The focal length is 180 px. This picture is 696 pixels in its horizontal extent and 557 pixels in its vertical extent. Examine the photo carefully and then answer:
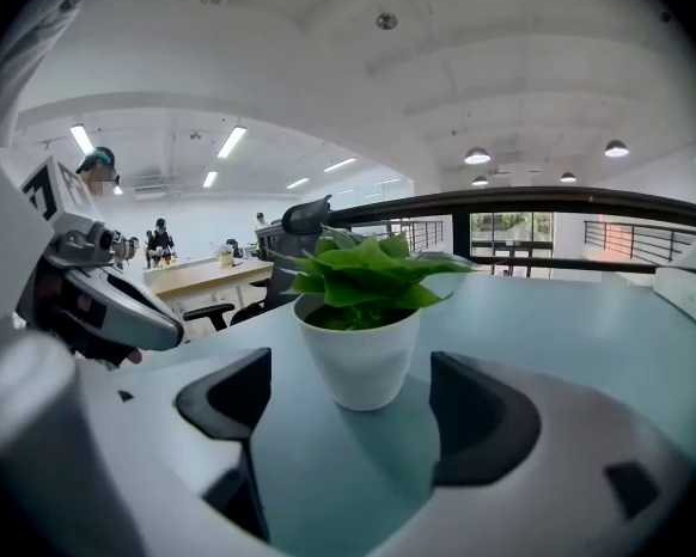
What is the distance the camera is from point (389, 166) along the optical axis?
3.346 m

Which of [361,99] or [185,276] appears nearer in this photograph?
[185,276]

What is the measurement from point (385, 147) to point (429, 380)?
3872 mm

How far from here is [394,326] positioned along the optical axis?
10.9cm

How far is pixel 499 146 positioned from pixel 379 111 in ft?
12.947

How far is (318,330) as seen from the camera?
111mm

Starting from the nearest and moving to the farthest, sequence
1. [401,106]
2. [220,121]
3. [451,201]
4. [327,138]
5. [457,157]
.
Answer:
1. [451,201]
2. [327,138]
3. [220,121]
4. [401,106]
5. [457,157]

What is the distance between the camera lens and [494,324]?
22.7 cm

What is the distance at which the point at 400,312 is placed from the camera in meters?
0.131

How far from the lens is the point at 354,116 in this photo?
7.099 feet

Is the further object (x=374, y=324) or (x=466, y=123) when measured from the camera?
(x=466, y=123)

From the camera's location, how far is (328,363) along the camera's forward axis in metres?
0.124

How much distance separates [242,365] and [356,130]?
322.1 centimetres

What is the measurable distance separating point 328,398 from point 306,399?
21 millimetres

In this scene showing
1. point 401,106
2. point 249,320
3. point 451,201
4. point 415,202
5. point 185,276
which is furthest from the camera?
point 401,106

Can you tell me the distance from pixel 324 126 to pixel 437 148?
4.209 metres

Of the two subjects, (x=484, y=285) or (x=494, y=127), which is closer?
(x=484, y=285)

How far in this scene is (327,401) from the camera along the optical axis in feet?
0.505

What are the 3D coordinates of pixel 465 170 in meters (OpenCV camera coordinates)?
(3.987, -3.599, 4.818)

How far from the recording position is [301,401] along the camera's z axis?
6.11 inches

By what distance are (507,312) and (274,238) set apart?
1462 mm

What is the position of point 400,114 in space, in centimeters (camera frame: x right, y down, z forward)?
(116.2, -364.1, 302.0)

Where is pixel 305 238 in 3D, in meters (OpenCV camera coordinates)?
(-0.202, -0.189, 0.829)
